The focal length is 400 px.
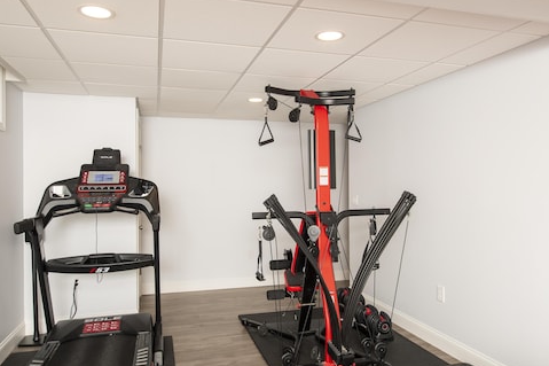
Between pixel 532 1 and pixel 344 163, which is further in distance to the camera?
pixel 344 163

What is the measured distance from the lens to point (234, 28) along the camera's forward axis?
217cm

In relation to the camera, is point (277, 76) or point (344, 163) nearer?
point (277, 76)

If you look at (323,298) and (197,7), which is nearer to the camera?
(197,7)

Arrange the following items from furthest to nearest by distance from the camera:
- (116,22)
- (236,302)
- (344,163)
(344,163)
(236,302)
(116,22)

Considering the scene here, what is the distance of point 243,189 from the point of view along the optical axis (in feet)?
16.9

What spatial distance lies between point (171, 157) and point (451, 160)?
10.4ft

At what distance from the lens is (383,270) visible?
4036mm

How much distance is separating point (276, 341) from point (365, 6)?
2.60m

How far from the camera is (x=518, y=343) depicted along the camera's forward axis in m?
2.55

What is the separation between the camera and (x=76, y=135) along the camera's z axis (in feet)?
12.4

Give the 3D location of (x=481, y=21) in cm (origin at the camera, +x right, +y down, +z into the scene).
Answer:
(108, -84, 211)

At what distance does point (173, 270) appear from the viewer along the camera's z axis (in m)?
4.89

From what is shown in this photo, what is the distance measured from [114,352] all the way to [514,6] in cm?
304

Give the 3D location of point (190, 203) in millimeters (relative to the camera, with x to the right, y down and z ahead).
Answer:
(-1032, 254, 4972)

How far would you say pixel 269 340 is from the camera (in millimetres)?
3357

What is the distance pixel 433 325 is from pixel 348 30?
2435 millimetres

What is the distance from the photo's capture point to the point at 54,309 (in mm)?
3684

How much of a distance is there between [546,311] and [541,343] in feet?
0.66

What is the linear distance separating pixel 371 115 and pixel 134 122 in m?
2.41

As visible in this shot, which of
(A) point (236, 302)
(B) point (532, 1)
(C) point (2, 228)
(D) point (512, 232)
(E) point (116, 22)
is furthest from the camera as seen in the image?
(A) point (236, 302)

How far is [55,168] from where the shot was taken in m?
3.71

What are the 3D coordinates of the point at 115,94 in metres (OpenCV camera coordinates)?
(-1.48, -0.82, 3.76)
